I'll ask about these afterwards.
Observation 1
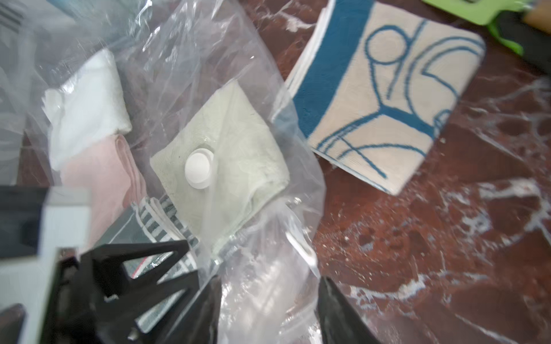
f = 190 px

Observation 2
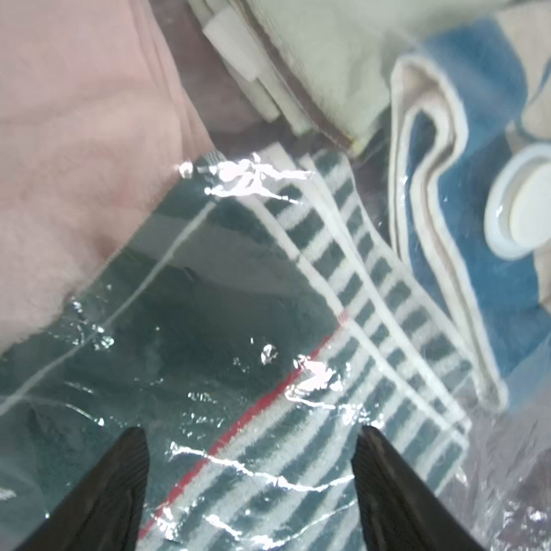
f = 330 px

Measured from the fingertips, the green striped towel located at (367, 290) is 4 inches away.
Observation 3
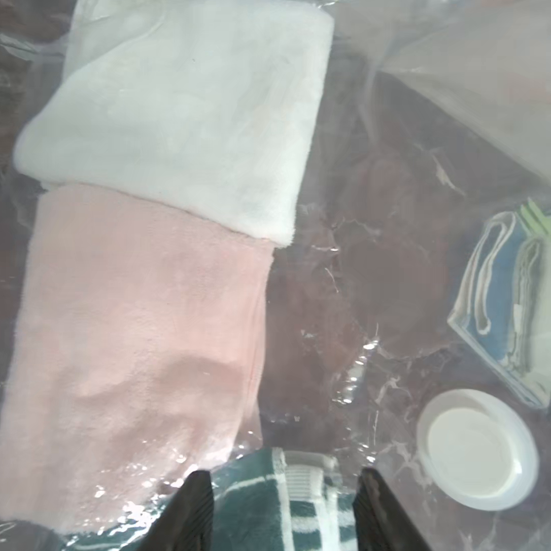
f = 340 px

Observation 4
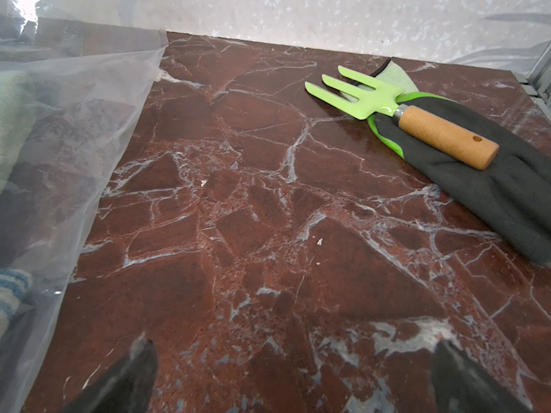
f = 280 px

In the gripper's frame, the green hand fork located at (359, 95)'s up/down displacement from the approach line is 2 inches up.
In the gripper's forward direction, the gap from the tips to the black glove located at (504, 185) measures 5 inches.
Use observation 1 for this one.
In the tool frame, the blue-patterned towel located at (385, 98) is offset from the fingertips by 5 inches right, 2 inches up and 7 inches forward.
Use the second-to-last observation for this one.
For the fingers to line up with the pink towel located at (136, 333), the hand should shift 3 inches left.
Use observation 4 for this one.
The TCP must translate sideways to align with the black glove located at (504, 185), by 6 inches right.
